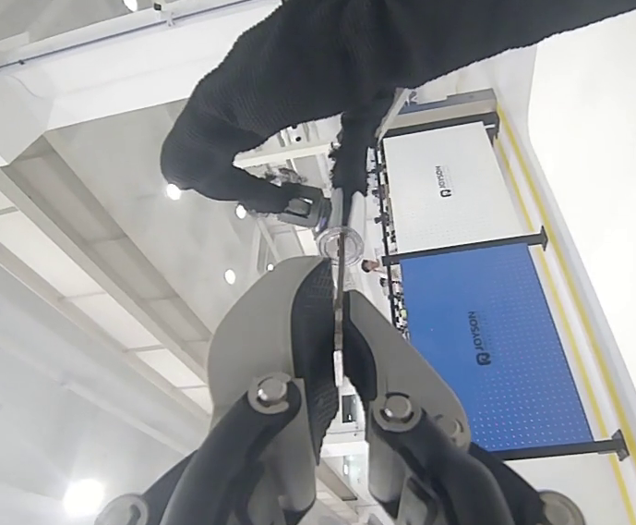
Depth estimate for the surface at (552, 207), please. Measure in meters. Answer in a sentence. The photo places the surface at (552, 207) at a depth of 2.91 m.
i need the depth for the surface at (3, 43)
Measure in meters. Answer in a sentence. Seen from the camera, the surface at (3, 43) lies at a depth of 4.27 m.
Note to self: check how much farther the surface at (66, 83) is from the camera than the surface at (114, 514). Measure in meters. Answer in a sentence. The surface at (66, 83) is more remote from the camera than the surface at (114, 514) by 4.43 m.
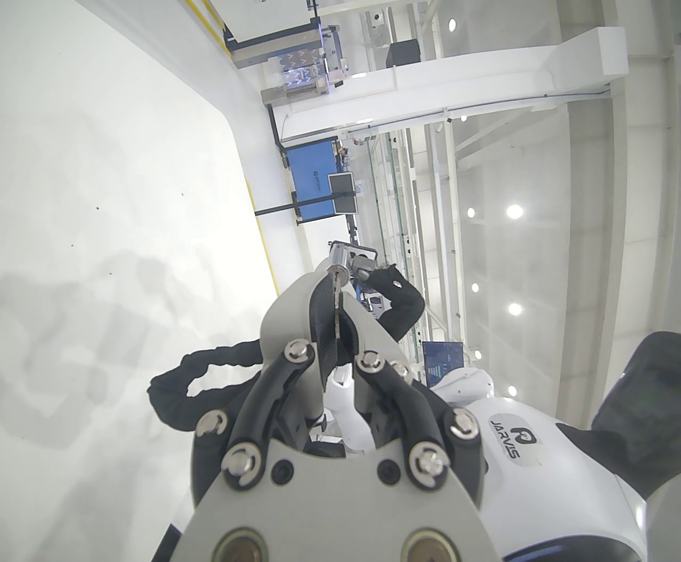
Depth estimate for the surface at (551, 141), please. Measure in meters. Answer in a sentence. The photo places the surface at (551, 141) at a depth of 3.64 m.
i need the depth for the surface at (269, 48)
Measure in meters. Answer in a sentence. Seen from the camera, the surface at (269, 48) lies at a depth of 2.92 m.
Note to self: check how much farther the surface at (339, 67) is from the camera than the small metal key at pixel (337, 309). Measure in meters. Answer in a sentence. The surface at (339, 67) is more remote from the camera than the small metal key at pixel (337, 309) by 3.80 m.
